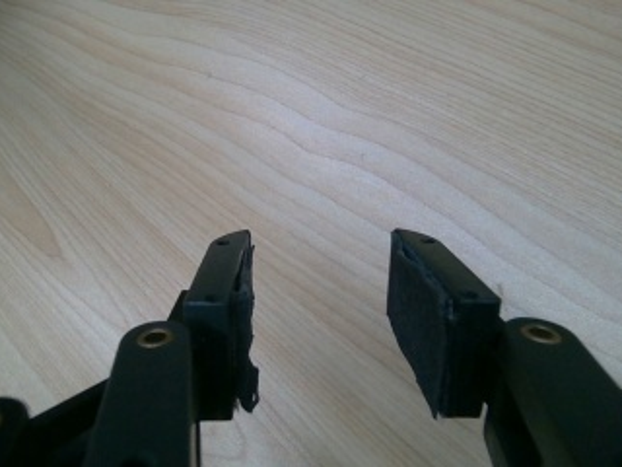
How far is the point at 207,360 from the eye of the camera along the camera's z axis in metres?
0.07

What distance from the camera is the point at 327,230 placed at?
0.570 ft

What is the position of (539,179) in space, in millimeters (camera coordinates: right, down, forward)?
(89, -21, 171)

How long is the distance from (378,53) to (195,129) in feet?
0.31

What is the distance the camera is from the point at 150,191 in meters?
0.19

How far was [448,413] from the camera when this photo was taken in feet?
0.25

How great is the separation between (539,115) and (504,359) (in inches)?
5.78

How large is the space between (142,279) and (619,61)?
0.22 meters

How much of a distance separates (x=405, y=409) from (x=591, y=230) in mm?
95

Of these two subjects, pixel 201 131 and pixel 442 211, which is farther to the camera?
pixel 201 131

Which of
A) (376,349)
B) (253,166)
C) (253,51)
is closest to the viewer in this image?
(376,349)

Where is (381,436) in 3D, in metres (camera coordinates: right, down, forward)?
(0.024, 0.069, 0.144)

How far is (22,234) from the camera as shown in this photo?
0.625ft

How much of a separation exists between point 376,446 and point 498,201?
0.336ft

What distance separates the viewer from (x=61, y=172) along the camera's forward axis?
20.1 centimetres

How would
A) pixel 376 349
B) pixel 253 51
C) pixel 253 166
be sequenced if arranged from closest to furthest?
1. pixel 376 349
2. pixel 253 166
3. pixel 253 51

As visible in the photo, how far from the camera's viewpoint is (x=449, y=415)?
3.04 inches

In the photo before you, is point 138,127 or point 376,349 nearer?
point 376,349

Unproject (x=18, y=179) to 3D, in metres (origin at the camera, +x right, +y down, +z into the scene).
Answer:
(-0.147, -0.027, 0.202)

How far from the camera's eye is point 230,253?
0.295 feet

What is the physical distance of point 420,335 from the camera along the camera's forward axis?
0.276ft

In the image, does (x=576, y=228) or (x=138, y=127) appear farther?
(x=138, y=127)

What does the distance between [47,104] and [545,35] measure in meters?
0.25
